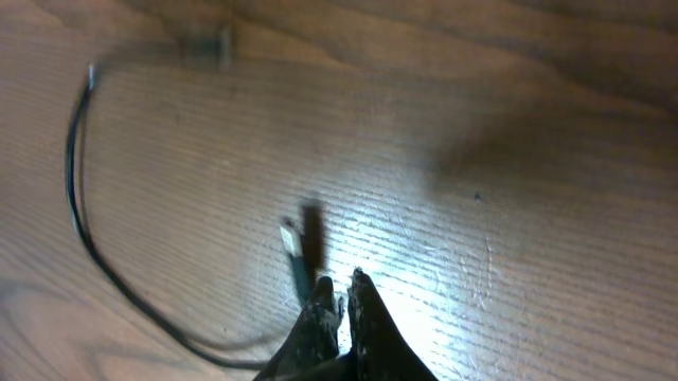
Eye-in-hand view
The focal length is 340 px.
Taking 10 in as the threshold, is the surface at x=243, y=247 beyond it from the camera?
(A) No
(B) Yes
(A) No
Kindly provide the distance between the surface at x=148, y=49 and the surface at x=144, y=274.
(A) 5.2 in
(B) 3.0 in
(A) 5.2 in
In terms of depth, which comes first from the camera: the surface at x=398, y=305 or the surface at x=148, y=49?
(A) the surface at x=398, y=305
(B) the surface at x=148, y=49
(A) the surface at x=398, y=305
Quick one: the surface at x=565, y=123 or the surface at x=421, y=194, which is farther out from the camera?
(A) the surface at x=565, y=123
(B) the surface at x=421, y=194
(B) the surface at x=421, y=194
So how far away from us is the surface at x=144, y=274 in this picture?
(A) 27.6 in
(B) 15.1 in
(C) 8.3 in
(C) 8.3 in
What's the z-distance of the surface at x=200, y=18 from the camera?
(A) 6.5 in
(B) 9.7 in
(A) 6.5 in
